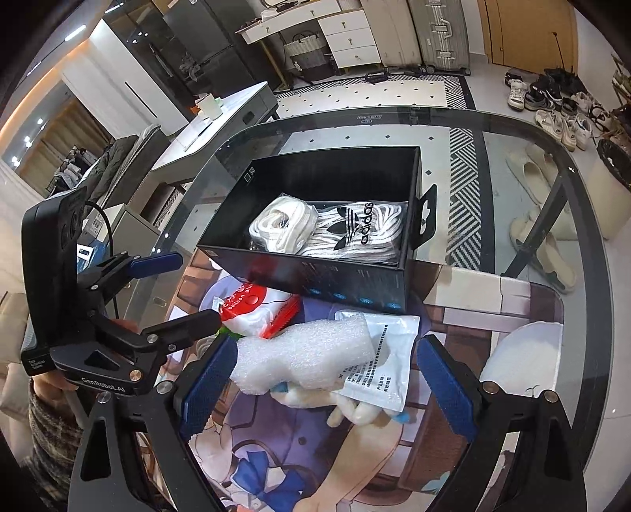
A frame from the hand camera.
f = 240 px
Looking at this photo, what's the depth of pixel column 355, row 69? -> 138.2cm.
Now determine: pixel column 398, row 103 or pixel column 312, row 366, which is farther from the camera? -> Pixel column 398, row 103.
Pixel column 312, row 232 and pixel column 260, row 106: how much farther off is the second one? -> 72.9cm.
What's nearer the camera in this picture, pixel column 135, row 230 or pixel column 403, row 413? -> Pixel column 403, row 413.
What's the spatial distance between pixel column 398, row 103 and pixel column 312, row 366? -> 138.8cm.
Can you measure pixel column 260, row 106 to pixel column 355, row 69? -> 104.3cm.
